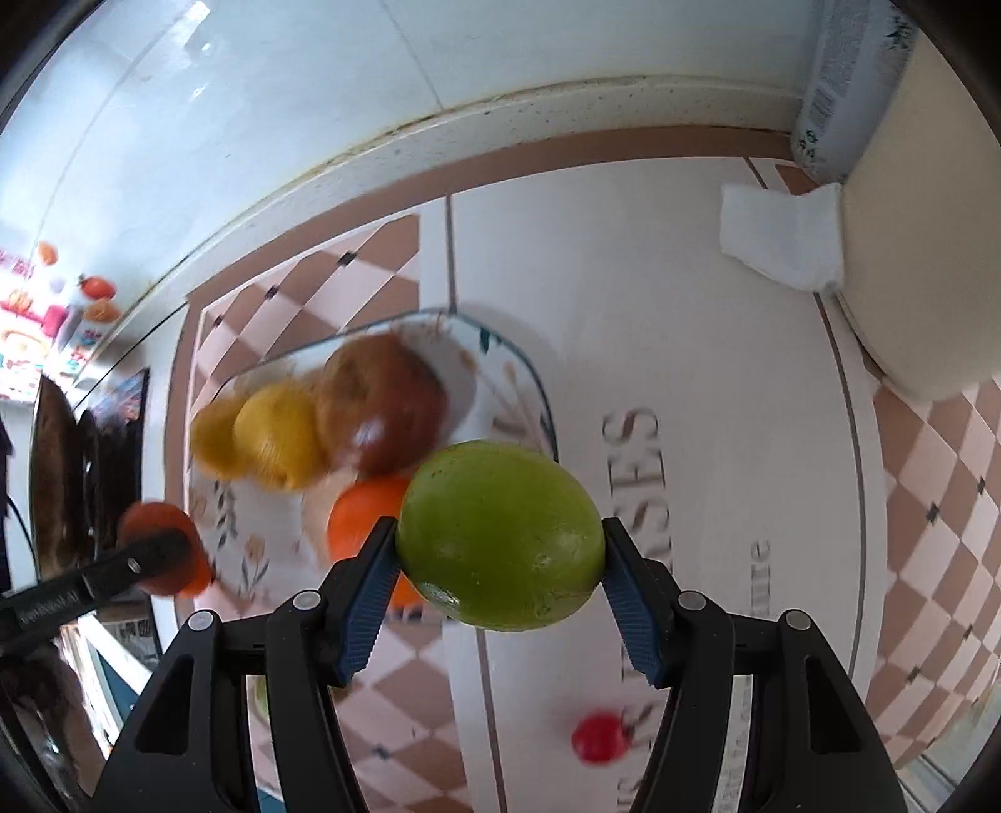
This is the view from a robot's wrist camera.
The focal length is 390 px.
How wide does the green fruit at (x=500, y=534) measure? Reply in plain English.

To grasp the green fruit at (x=500, y=534), the gripper must open about 5.5 cm.

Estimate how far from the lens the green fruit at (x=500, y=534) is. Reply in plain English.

The camera sees the green fruit at (x=500, y=534) at a depth of 8.9 cm.

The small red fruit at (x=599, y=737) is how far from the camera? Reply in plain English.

The distance from the camera to the small red fruit at (x=599, y=737) is 14.0 cm.

